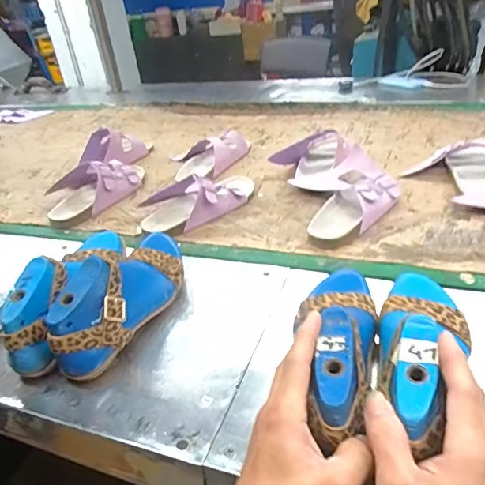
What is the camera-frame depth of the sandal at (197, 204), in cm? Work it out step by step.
Edge pixels: (140, 229), (251, 179)
Real size across the view ≈ 21.9 cm
Apparent size = √((251 - 140)² + (229 - 179)²) = 122 px
Focal length ≈ 440 px
Distance from the camera = focal length · real size / apparent size = 440 · 21.9 / 122 = 79.0 cm
